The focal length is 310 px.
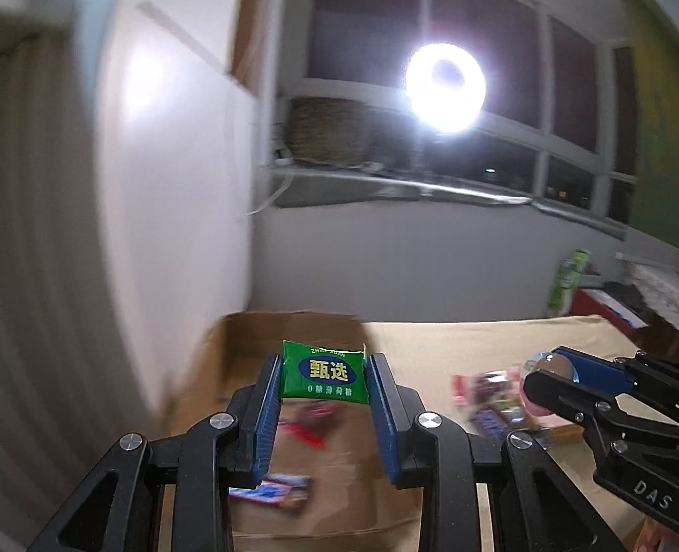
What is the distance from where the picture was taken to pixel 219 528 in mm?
40

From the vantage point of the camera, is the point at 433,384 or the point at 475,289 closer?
the point at 433,384

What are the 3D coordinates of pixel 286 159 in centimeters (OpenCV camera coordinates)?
(-19.4, -43.2, 107.6)

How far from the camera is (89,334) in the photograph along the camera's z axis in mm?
182

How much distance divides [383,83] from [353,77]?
15.3 centimetres

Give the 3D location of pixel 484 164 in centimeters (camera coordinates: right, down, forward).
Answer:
(82.2, -62.7, 152.8)

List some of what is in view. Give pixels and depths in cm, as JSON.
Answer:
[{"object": "green candy packet", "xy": [323, 372], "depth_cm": 11.0}, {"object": "red wrapper", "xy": [307, 423], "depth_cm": 24.5}, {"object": "open cardboard box", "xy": [257, 335], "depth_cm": 36.1}, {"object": "blue snack bar", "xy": [277, 491], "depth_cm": 17.9}]

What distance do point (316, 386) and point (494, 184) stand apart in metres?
1.82

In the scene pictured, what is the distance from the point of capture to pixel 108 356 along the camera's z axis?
0.19m

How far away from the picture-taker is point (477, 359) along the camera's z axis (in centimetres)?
39.6

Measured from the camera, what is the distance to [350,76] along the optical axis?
129.5 cm

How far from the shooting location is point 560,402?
0.314 feet

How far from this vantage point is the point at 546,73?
1.31 metres

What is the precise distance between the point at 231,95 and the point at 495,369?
1.971 feet

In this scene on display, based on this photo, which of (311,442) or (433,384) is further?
(433,384)

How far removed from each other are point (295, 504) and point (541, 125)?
212.8 centimetres

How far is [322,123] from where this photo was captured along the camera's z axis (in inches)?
51.92

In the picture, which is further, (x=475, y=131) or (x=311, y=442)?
(x=475, y=131)
